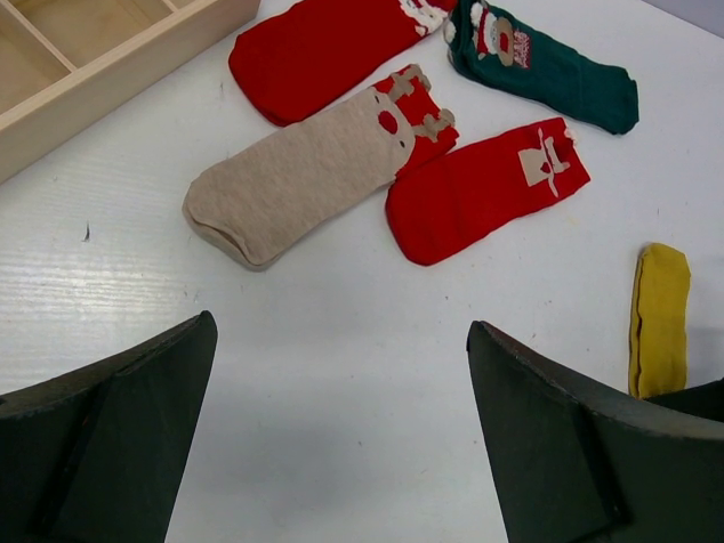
Q1. Estimate the real-world distance between point <423, 413> and the dark green sock at <555, 73>. Answer in centimeters. Return JSON.
A1. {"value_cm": 38.4}

Q2. Is the beige sock at <292, 176> nearer to the camera than the dark green sock at <555, 73>, or the other way round? Return JSON.
A2. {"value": "beige sock"}

Q3. What's the length of the vector from point <640, 187> to the beige sock at <292, 176>, in centimeters? Return JSON.
A3. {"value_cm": 43.3}

Q4. Estimate how far from the lens point <441, 308> is. Answer in centimeters. Return JSON.
A4. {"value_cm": 39.0}

Q5. Please report how much more distance separates the camera from point <640, 187> than from point <25, 269>. Answer in centimeters. Return JSON.
A5. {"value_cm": 26.2}

Q6. Tell me: point <549, 150> or point <423, 413>, which is nearer the camera? Return JSON.
A6. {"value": "point <423, 413>"}

